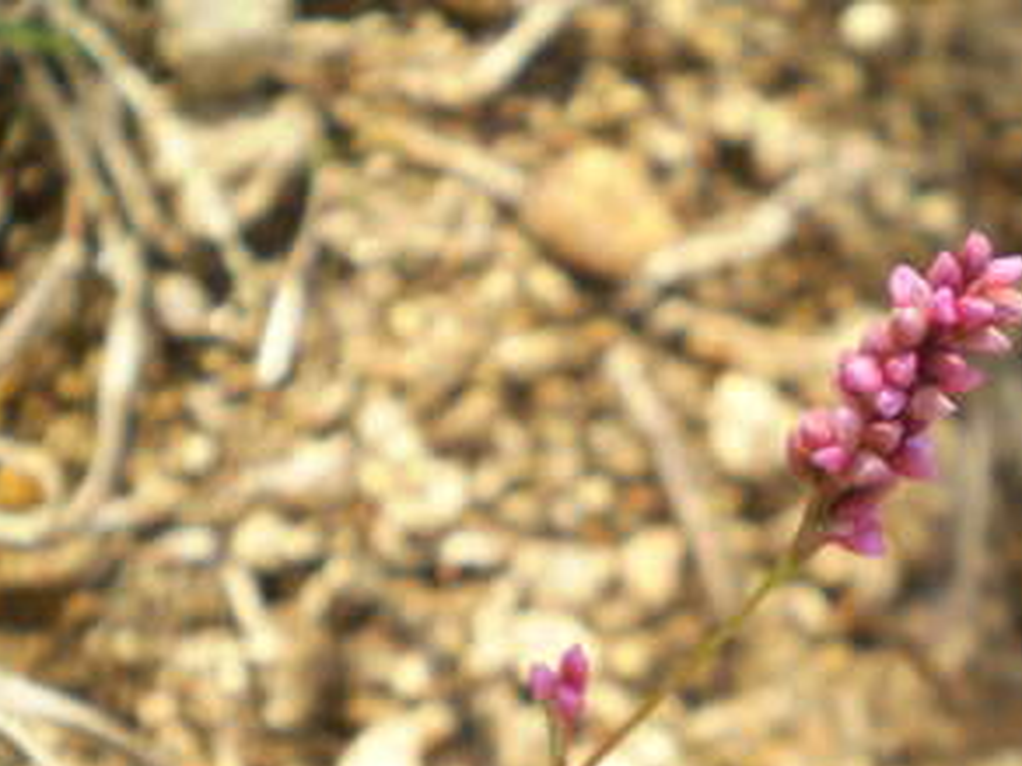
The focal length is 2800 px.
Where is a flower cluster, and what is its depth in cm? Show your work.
Position in the image: (904, 386)
Edges: (817, 543), (988, 243)
Apparent span = √((988 - 817)² + (543 - 243)²) = 345 px
Real span ≈ 2.4 cm
Distance from the camera = focal length × real span / apparent span = 2800 × 2.4 / 345 = 19.5 cm
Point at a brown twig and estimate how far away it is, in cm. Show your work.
Position in the image: (673, 473)
Edges: (617, 344), (733, 606)
Apparent span = √((733 - 617)² + (606 - 344)²) = 287 px
Real span ≈ 2.7 cm
Distance from the camera = focal length × real span / apparent span = 2800 × 2.7 / 287 = 26.3 cm
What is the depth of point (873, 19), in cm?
27.7
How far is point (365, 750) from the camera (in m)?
0.242
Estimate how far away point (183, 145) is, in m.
0.252
